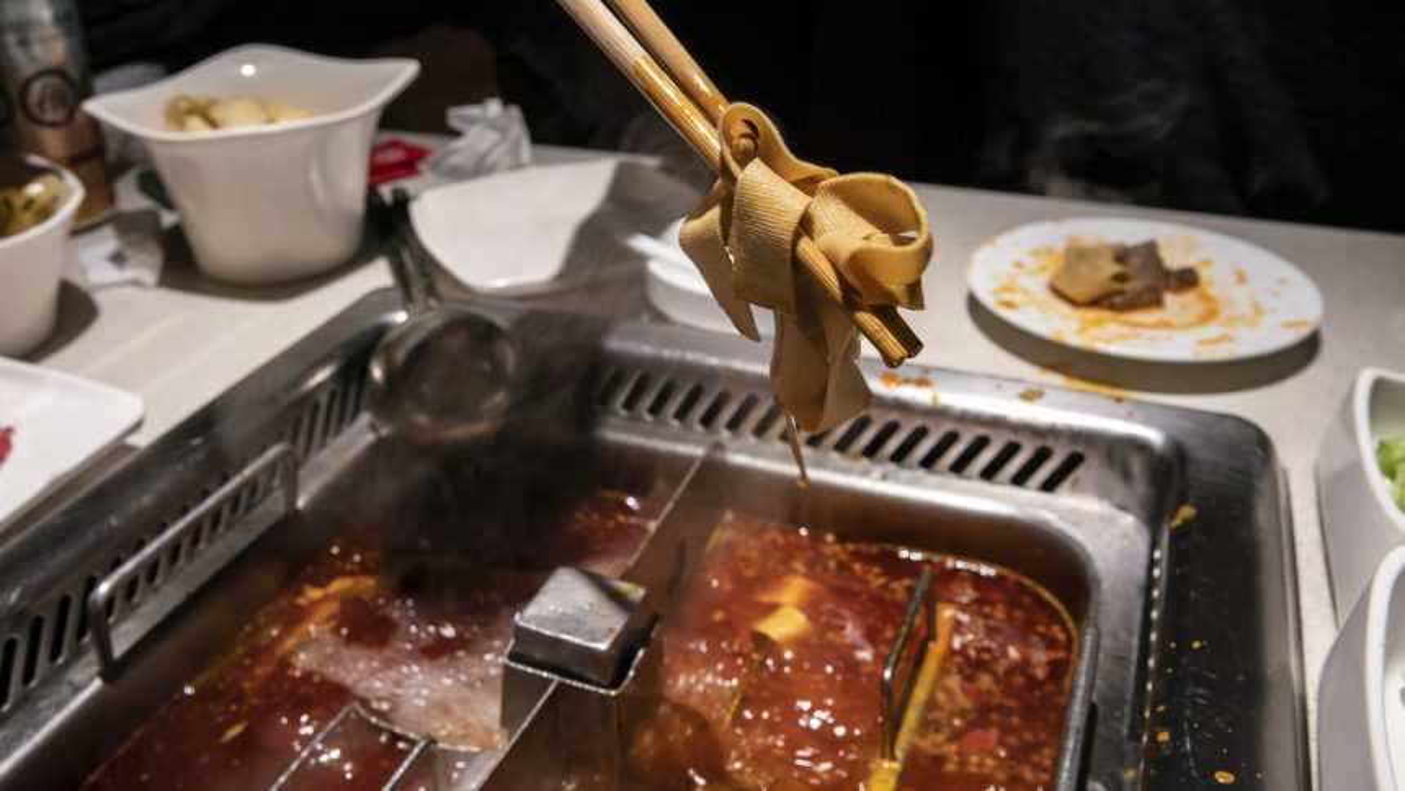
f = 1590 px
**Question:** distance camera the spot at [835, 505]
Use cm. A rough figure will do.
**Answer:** 61 centimeters

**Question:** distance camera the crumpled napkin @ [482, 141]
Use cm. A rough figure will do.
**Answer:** 86 centimeters

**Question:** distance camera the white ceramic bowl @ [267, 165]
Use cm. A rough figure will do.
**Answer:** 70 centimeters

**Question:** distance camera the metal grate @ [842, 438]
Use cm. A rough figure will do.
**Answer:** 62 centimeters

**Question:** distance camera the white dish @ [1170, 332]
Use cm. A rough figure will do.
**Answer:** 70 centimeters

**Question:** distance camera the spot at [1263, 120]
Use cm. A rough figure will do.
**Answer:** 94 centimeters

